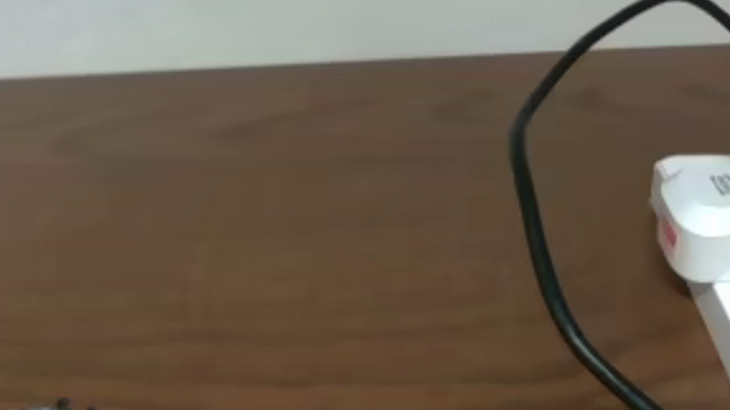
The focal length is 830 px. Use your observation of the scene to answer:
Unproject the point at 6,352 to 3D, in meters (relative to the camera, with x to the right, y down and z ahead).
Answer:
(-0.152, 0.063, 0.382)

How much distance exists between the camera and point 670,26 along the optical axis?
583mm

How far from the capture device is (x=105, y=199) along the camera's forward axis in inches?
18.97

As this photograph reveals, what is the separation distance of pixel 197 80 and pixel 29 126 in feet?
0.366

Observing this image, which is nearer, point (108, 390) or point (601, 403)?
point (601, 403)

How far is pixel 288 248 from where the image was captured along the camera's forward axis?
42.1cm

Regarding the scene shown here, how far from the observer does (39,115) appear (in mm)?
580

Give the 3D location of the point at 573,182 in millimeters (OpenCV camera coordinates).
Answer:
(115, -13, 443)

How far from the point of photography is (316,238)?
1.402ft

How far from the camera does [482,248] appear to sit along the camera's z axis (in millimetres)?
404

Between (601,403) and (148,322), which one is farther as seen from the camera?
(148,322)

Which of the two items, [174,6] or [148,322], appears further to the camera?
[174,6]

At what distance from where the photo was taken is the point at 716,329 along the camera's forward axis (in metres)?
0.321

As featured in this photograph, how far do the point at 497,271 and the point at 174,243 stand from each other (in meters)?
0.166

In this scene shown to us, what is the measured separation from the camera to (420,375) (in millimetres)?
336

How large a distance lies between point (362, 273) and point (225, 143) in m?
0.167

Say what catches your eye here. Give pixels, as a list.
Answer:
- black cable (614, 373)

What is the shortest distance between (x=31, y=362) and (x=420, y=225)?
18.5 cm
